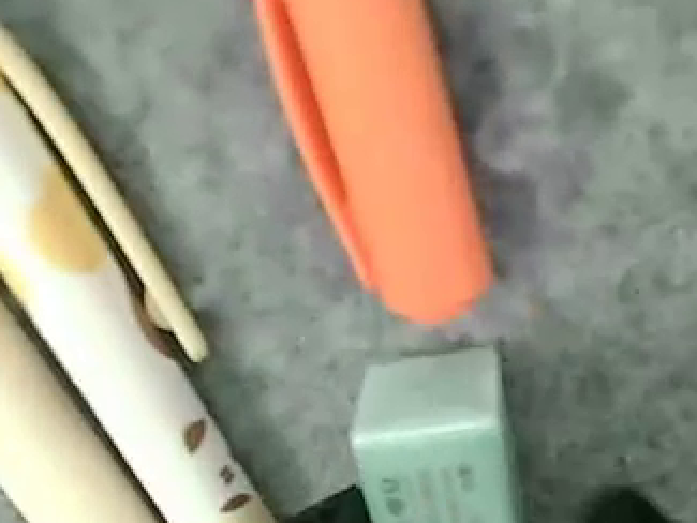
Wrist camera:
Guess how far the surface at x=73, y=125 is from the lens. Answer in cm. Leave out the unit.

10.3

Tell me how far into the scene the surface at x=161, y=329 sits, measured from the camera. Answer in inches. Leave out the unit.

4.4

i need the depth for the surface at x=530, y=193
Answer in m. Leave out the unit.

0.101

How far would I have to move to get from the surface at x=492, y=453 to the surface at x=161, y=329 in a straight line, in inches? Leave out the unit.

1.6

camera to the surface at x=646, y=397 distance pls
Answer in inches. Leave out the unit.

4.2

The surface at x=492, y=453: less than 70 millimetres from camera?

No

